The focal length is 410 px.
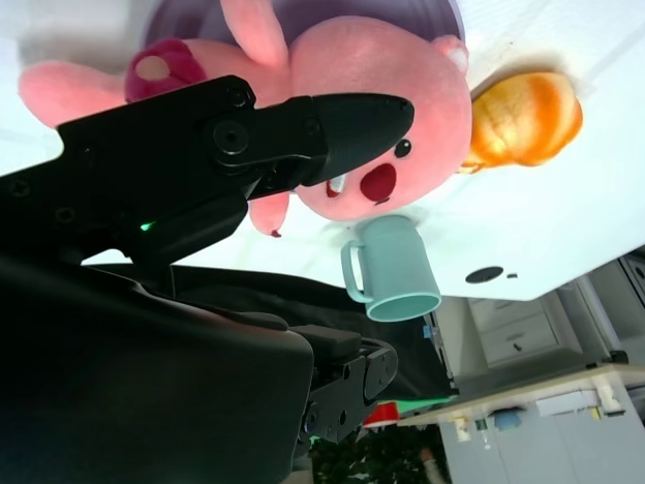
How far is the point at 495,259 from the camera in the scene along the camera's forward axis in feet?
1.894

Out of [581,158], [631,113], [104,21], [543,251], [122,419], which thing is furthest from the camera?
[543,251]

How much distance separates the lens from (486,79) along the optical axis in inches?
11.62

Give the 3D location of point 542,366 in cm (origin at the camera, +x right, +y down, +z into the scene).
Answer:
(97.4, 55.3, 178.0)

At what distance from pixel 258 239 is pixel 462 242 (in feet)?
0.850

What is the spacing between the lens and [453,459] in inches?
93.06

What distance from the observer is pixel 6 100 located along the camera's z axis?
26.5 centimetres

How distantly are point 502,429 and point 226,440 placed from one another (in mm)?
2422

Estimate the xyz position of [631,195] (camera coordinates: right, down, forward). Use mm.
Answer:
(360, -54, 468)

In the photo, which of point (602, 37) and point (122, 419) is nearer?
point (122, 419)

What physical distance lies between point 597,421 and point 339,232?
197.1 cm

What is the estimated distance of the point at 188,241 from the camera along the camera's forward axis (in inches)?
3.11

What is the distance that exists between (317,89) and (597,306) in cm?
204.3

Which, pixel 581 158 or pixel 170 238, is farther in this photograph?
pixel 581 158

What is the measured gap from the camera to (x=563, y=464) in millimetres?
1872

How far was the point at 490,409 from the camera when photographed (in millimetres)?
2029

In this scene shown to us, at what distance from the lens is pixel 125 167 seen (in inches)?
2.88
